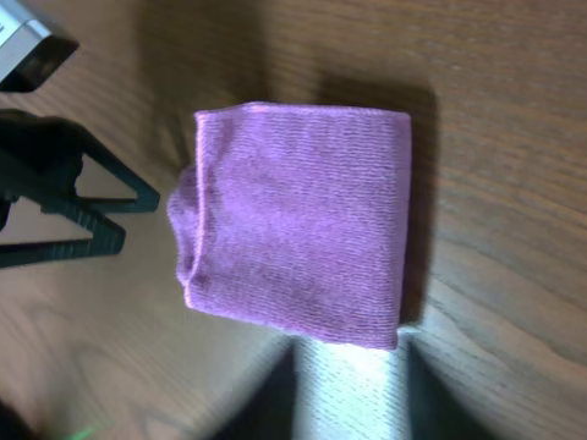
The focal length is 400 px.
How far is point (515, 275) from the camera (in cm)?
20.0
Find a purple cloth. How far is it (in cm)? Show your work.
Location: (291, 196)
Edge pixels: (279, 328), (296, 105)
Apparent size = √((296 − 279)² + (328 − 105)²) = 224 px
Physical size ≈ 12.0 cm
Depth = focal length × physical size ÷ apparent size = 400 × 12.0 ÷ 224 = 21.4 cm
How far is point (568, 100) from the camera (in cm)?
18.1
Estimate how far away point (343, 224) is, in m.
0.206
